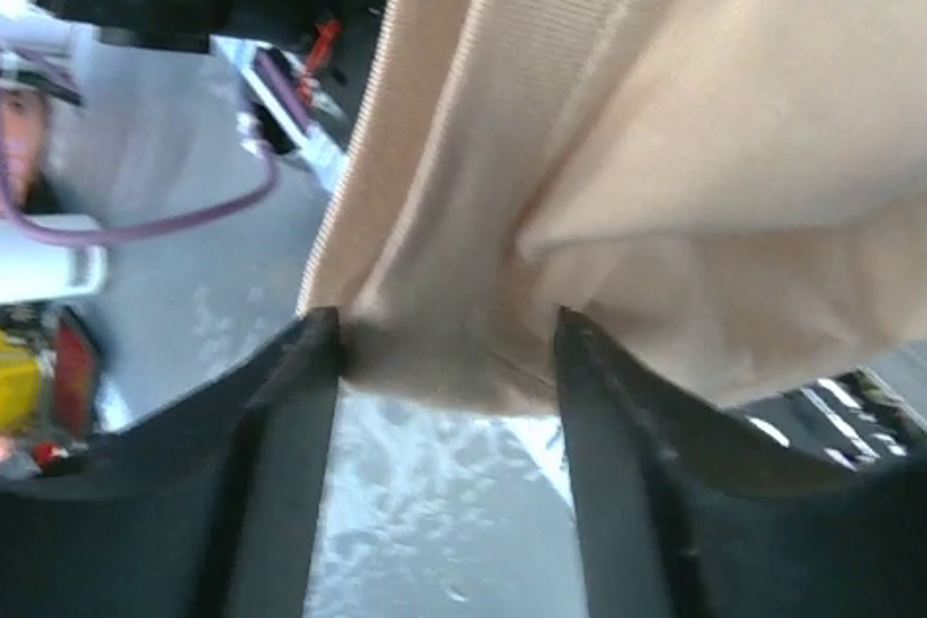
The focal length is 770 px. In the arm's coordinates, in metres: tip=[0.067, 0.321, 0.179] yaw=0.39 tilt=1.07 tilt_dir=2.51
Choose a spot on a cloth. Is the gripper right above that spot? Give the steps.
Cloth: at (734, 61)
Going straight down, the gripper lands at: (445, 327)
Offset right in the picture ≈ 0.051 m
Offset up in the picture ≈ 0.046 m
Picture right, in the arm's axes = (cos(yaw), sin(yaw)) = (cos(0.39), sin(0.39)) = (0.925, 0.380)
Picture up, in the arm's axes = (-sin(yaw), cos(yaw)) = (-0.380, 0.925)
Move = offset right × picture right + offset up × picture up = 0.051 × (0.925, 0.380) + 0.046 × (-0.380, 0.925) = (0.030, 0.062) m
Target = tip + move = (0.067, 0.321) + (0.030, 0.062) = (0.097, 0.383) m
Length of the move = √(0.030² + 0.062²) = 0.069 m
Lined up (within 0.02 m)? 0.069 ≥ 0.02, so no
